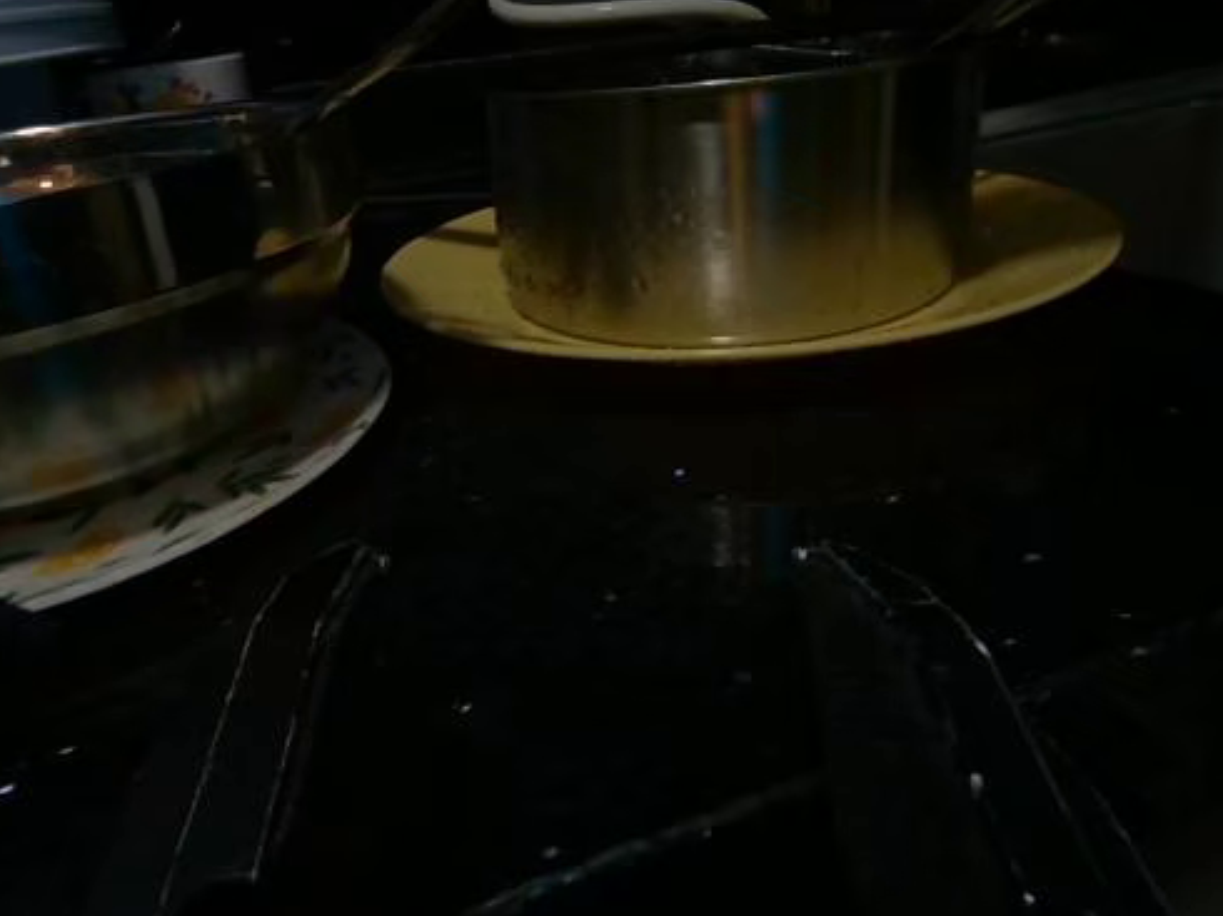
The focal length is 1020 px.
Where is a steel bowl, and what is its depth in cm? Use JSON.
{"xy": [687, 178], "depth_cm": 25.0}
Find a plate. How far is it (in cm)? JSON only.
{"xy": [1047, 240], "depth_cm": 27.9}
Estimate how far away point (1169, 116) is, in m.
0.650
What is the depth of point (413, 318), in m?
0.274
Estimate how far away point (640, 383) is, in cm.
26.3
